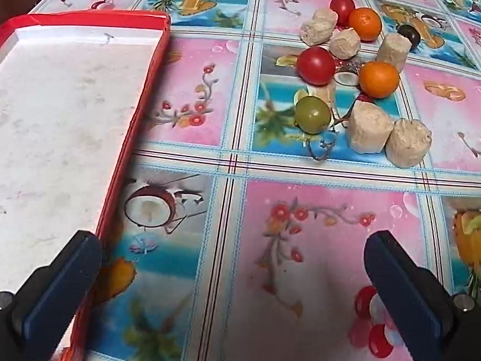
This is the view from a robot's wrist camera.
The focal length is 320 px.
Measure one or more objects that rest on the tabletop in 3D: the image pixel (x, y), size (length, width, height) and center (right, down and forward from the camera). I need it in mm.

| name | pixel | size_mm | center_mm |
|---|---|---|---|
| beige cylindrical chunk | [410, 141] | [30, 28, 26] | [120, -22, 206] |
| beige cylindrical chunk | [369, 127] | [30, 24, 29] | [89, -33, 209] |
| green tomato | [313, 115] | [24, 21, 22] | [50, -42, 218] |

